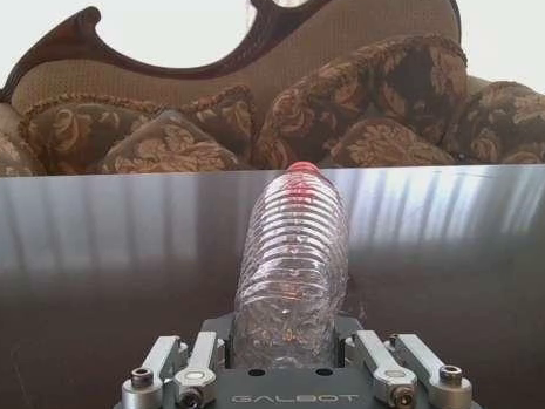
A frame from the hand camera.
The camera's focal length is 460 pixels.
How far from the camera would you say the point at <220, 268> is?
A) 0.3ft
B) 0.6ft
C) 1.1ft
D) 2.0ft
C
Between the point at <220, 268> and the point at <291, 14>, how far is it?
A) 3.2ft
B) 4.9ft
B
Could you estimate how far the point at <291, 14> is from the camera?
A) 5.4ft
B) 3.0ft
A
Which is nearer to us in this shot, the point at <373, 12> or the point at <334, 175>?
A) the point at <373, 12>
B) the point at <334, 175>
B
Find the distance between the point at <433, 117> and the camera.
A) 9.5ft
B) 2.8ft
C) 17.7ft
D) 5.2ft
D
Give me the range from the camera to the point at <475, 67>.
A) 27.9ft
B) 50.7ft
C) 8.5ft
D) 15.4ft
C
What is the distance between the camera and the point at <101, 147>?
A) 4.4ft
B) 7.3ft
A
